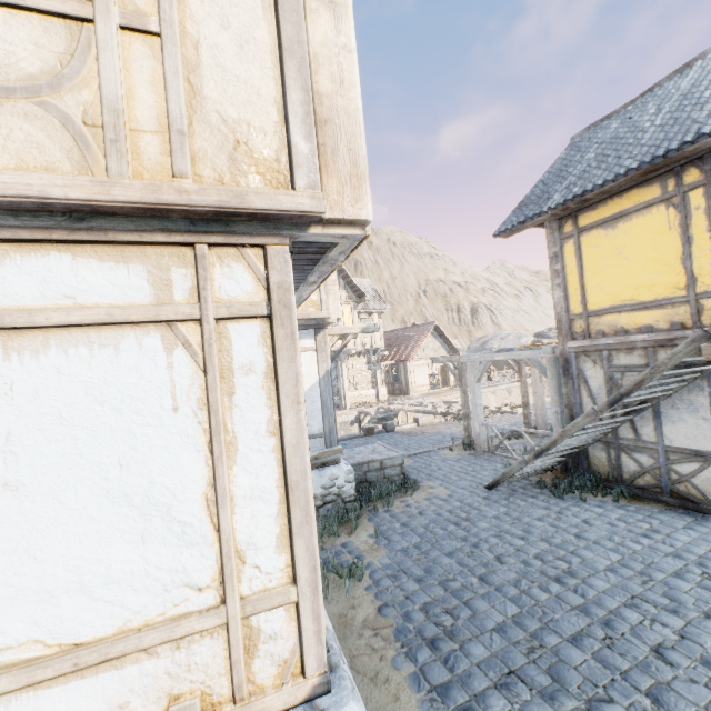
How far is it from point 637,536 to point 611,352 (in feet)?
10.9

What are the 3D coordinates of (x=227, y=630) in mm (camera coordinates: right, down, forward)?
(-763, 1634, 2113)

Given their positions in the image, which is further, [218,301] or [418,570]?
[418,570]

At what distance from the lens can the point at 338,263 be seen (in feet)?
10.1

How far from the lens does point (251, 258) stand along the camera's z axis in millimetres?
2285

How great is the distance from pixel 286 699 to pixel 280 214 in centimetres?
295

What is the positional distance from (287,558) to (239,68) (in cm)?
302

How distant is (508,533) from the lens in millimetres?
5918

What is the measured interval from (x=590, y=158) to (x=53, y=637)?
10910 millimetres

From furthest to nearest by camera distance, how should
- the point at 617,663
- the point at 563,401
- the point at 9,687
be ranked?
the point at 563,401, the point at 617,663, the point at 9,687

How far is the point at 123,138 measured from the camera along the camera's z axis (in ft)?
6.14

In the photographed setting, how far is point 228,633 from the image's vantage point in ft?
6.87

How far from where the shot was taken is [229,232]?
86.1 inches

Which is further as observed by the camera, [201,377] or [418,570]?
[418,570]

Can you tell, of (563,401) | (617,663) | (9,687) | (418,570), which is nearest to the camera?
(9,687)

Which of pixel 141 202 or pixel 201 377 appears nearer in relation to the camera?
pixel 141 202

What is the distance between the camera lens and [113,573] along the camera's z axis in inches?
76.8

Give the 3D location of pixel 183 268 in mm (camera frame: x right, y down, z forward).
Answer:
(-1038, -528, 2150)

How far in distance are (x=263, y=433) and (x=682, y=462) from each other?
7.50 meters

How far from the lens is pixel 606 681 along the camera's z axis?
320cm

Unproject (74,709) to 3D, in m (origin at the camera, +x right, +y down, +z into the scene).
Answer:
(-1.47, 1.85, 1.86)

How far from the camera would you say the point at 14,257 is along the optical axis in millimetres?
1882

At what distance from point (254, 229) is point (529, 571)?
549 cm
